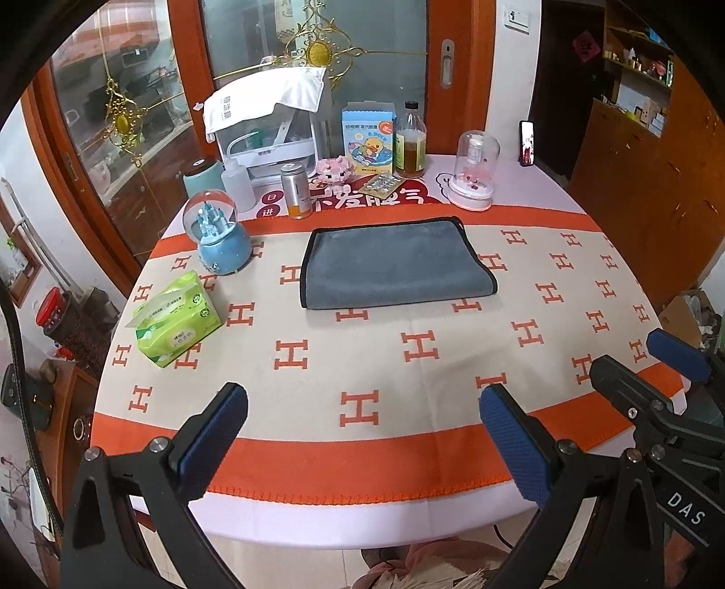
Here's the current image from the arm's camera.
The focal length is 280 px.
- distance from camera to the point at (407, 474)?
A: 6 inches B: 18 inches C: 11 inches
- C
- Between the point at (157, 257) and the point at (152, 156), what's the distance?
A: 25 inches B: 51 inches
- B
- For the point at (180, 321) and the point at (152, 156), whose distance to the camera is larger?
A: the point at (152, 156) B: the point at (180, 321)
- A
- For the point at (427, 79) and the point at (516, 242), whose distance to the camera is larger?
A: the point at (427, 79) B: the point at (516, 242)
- A
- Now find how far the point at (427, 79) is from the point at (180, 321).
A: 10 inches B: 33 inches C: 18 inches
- B
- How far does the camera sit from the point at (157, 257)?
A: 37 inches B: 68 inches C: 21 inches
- C
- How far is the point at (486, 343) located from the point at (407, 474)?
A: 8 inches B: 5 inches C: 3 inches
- A
